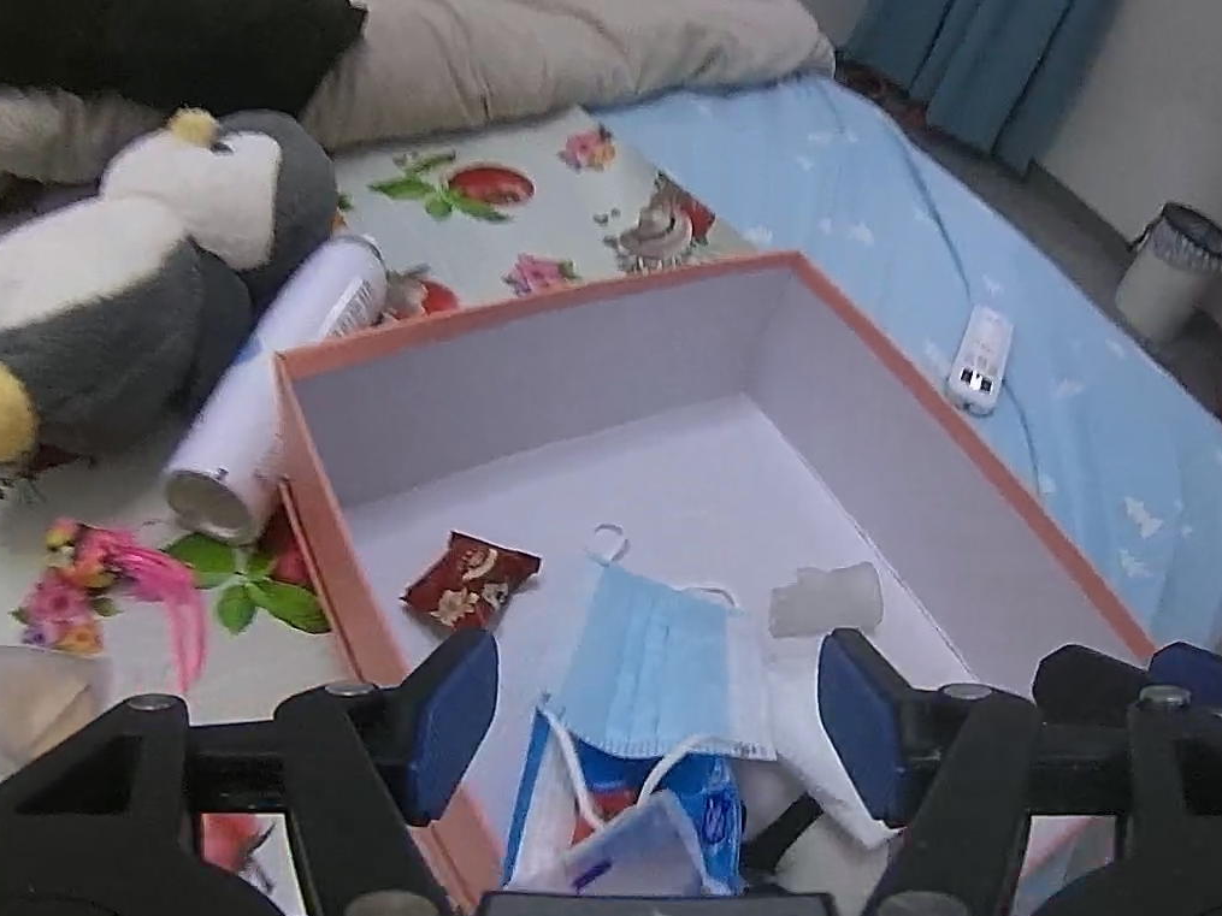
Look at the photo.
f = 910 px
**How wide is the red foil packet from the gripper's point of view (cm)? No need to be exact.**
4cm

**How far away does the red foil packet sit from the point where this was shot (cm)? No need to be exact.**
41cm

